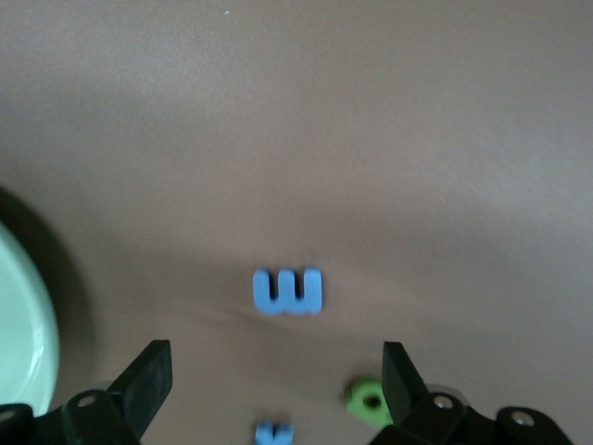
Query: gripper to the green plate seen at 21,375: go left or go right?
Result: left
Query: How far does the arm still need to advance before the fingertips are even with the green plate seen at 21,375?
Result: 0.041 meters
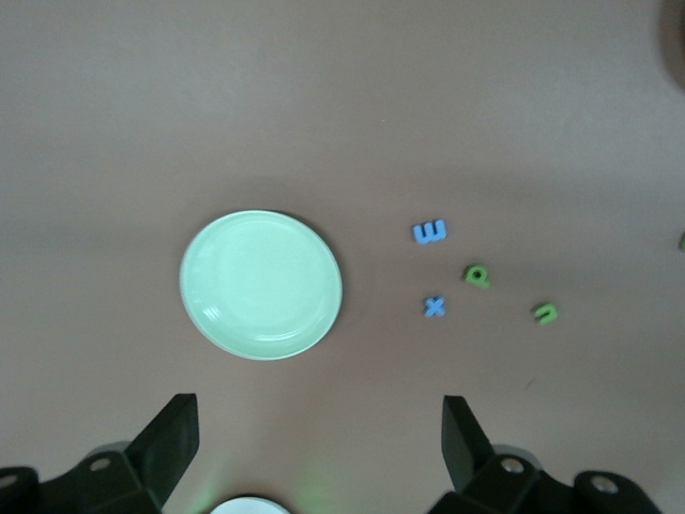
Query: gripper to the green plate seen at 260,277: go left or go right?
Result: left
Query: How far does the arm still need to advance before the fingertips are even with the green plate?
Result: 0.372 meters
